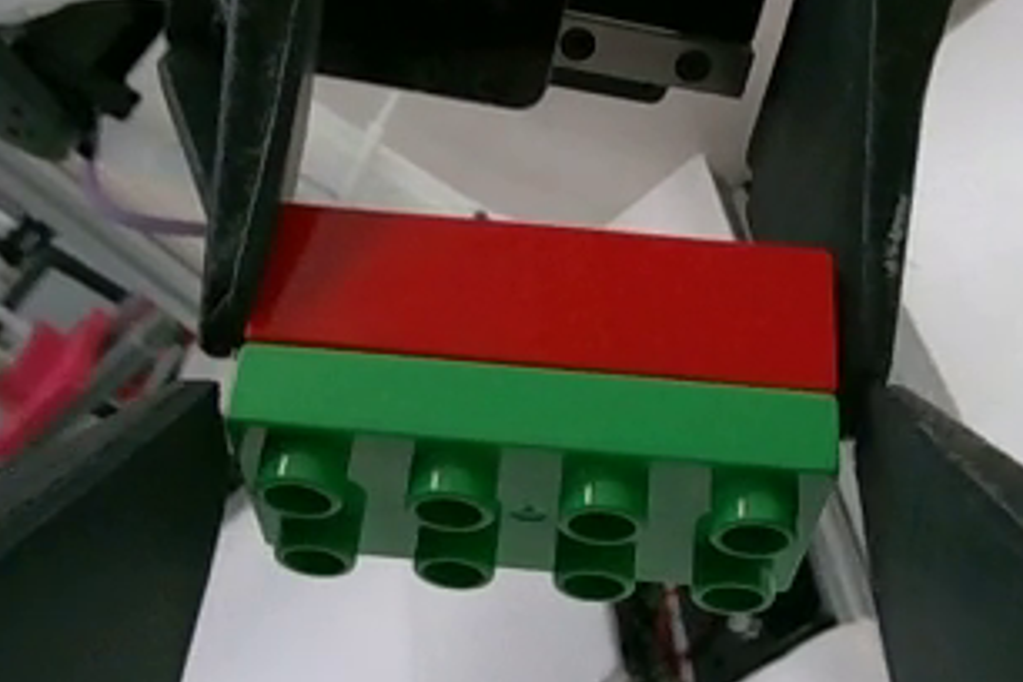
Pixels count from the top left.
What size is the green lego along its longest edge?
6.1 cm
